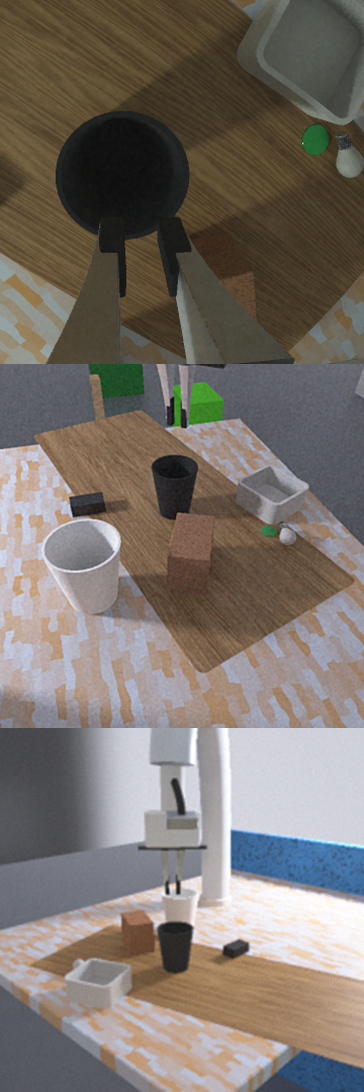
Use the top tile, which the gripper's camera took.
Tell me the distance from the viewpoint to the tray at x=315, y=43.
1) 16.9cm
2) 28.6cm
2
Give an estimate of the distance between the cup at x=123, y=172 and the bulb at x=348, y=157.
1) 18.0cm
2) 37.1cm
1
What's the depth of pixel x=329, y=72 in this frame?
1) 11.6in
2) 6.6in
1
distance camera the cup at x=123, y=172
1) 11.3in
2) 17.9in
1
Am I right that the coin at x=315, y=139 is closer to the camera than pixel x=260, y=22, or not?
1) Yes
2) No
2
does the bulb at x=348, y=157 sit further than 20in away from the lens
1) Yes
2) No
2
